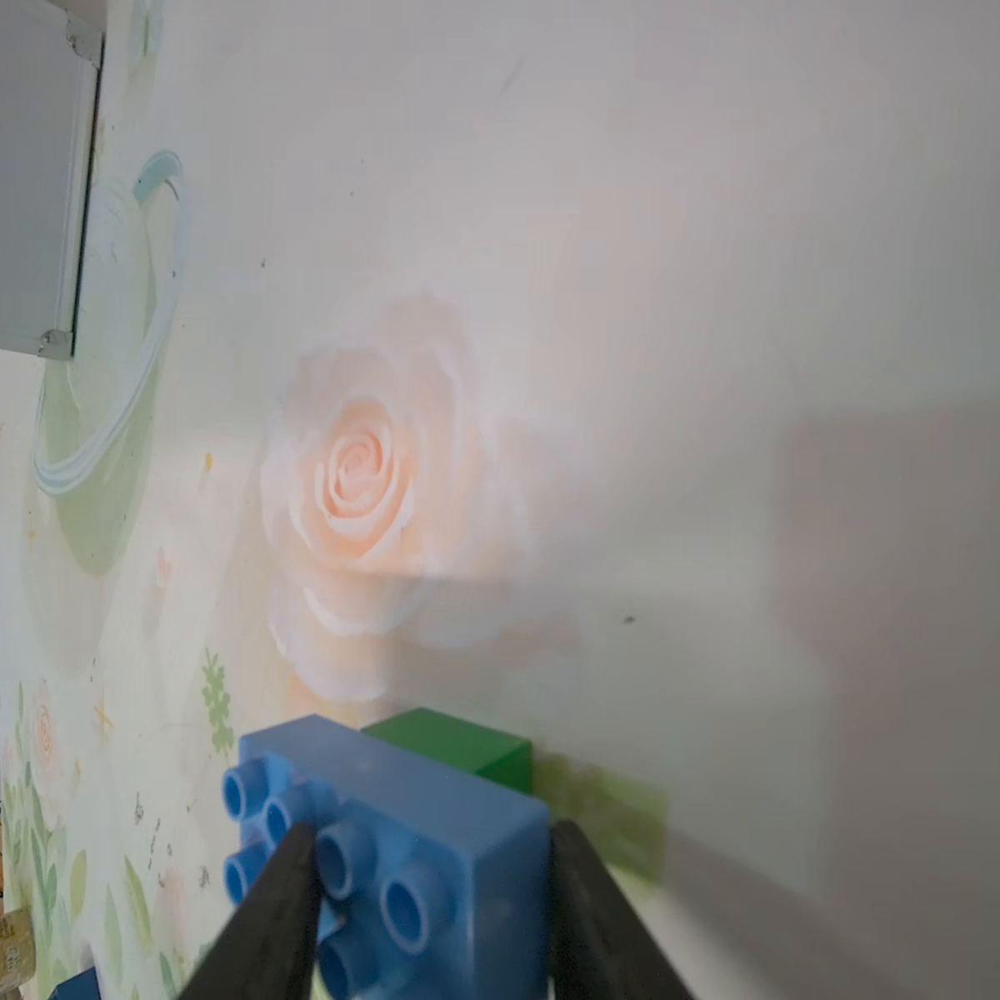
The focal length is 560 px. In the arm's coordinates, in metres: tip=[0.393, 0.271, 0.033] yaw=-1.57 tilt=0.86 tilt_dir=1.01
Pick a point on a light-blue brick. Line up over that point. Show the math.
Light-blue brick: at (426, 797)
Spot straight below the gripper: (435, 842)
Error right in the image ≈ -0.004 m
Error up in the image ≈ 0.005 m
Image right, in the arm's axes = (cos(yaw), sin(yaw)) = (cos(-1.57), sin(-1.57)) = (0.001, -1.000)
Image up, in the arm's axes = (-sin(yaw), cos(yaw)) = (1.000, 0.001)
Move = error right · image right + error up · image up = -0.004 · (0.001, -1.000) + 0.005 · (1.000, 0.001) = (0.005, 0.004) m
Goal = tip + move = (0.393, 0.271) + (0.005, 0.004) = (0.398, 0.275) m
Length of the move = √(0.005² + 0.004²) = 0.006 m
Lined up to begin with (within 0.02 m)? 0.006 < 0.02, so yes
